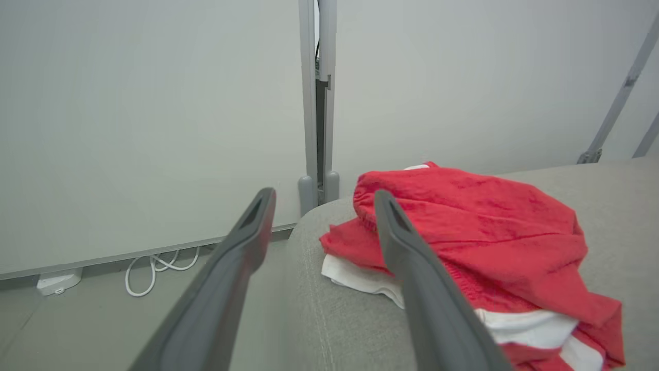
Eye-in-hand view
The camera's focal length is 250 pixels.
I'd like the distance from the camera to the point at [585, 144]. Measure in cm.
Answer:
93.7 centimeters
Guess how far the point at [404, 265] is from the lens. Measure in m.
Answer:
0.079 meters
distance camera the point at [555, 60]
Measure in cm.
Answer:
68.6 centimeters
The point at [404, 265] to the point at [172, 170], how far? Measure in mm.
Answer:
653 millimeters
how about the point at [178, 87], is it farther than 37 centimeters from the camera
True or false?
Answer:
true
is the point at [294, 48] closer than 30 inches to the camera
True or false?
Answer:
true
